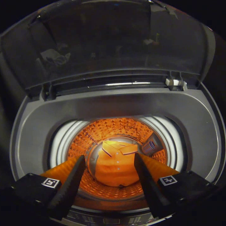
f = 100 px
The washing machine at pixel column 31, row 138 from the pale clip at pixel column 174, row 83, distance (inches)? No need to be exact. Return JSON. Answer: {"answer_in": 11}
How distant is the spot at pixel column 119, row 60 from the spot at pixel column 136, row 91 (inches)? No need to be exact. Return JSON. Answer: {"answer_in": 2}
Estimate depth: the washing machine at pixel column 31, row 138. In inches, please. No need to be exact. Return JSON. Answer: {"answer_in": 5}
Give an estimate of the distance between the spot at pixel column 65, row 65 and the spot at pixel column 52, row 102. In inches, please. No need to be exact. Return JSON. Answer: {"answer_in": 3}
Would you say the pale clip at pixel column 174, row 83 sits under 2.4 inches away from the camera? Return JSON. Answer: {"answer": false}
